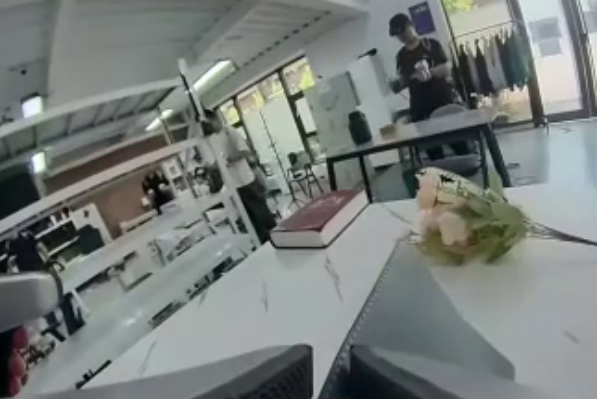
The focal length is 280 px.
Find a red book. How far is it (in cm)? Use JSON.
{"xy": [327, 216], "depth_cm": 60.8}
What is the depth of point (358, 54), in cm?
425.8
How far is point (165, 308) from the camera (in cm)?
167.5
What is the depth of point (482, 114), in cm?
154.4
